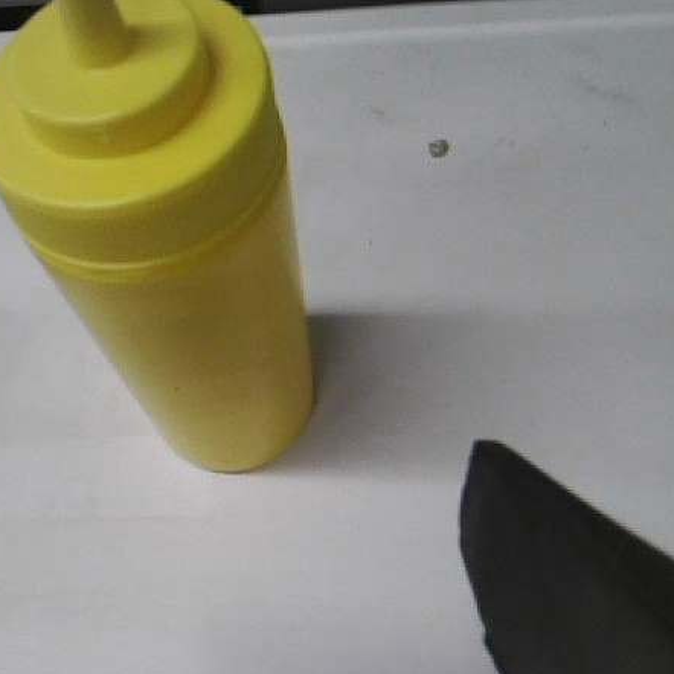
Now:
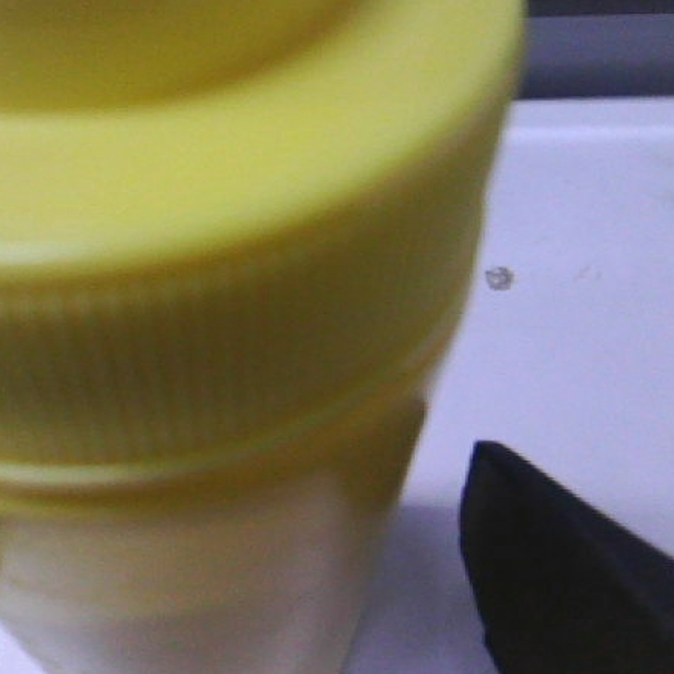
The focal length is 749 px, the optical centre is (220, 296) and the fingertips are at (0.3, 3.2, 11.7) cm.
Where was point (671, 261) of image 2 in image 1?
[568, 130]
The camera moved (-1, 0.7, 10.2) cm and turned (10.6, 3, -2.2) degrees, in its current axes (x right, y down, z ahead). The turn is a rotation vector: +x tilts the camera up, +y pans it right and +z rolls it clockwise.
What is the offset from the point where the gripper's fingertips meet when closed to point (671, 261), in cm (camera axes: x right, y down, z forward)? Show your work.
Match in image 1: (568, 130)
Lens distortion: small
Corrected for the turn = (568, 130) rotated by (-10.6, -3, 2.2) degrees = (518, 285)
Parallax in x = 518 − 671 = -153 px
Pixels from centre = 518 − 220 = 298 px
Depth = (focal length × move right − pixels from centre × move ahead) / parallax = (749 × (-1) − 298 × 10.2) / (-153) = (-749 − 3039.6) / (-153) = -3788.6 / (-153) = 24.8 cm
Right of the camera = (x − centre x) × depth / focal length = (671 − 220) × 24.8 / 749 = 14.9 cm
Down from the camera = (y − centre y) × depth / focal length = (261 − 296) × 24.8 / 749 = -1.2 cm
Offset = (right, down, depth) − fingertips = (14.9, -1.2, 24.8) − (0.3, 3.2, 11.7) = (14.6, -4.4, 13.1) cm
Between the fingers? no
